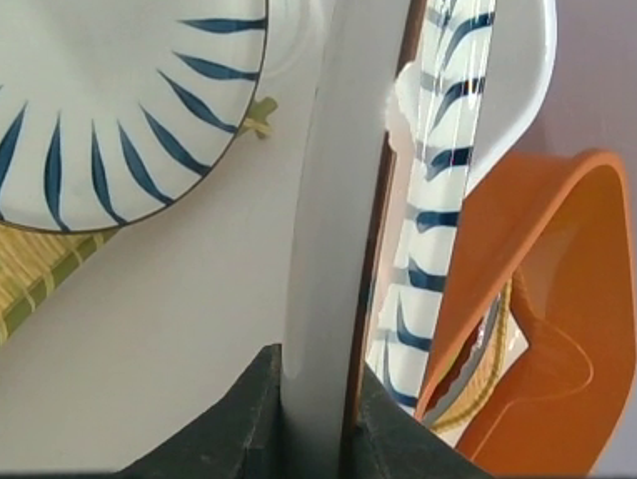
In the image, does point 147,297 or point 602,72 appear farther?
point 602,72

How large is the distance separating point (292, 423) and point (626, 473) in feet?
3.17

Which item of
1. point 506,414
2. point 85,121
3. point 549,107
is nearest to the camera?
point 85,121

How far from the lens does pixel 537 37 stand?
0.33 meters

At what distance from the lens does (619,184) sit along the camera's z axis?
18.03 inches

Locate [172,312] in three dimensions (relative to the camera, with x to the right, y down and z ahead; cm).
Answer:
(-6.8, 3.4, 30.2)

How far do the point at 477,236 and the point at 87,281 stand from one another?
226mm

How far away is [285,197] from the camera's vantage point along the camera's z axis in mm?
337

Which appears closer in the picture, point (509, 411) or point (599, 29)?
point (599, 29)

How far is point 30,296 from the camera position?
302 millimetres

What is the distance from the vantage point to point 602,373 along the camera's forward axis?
25.96 inches

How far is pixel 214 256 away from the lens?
1.053 feet

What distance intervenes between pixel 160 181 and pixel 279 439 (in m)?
0.24

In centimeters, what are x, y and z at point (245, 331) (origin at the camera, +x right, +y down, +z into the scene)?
(-3.2, 4.0, 28.4)

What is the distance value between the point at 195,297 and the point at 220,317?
0.02 m

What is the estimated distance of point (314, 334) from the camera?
9.8cm

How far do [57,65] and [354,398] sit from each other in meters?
0.24

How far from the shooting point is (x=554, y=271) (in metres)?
0.60

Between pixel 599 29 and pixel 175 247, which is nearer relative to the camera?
pixel 175 247

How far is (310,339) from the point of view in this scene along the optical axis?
0.322ft

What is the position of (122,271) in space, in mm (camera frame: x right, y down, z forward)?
(-98, 16, 327)

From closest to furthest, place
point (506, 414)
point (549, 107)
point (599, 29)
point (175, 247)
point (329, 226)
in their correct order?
1. point (329, 226)
2. point (175, 247)
3. point (599, 29)
4. point (549, 107)
5. point (506, 414)

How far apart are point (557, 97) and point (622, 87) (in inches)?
2.18
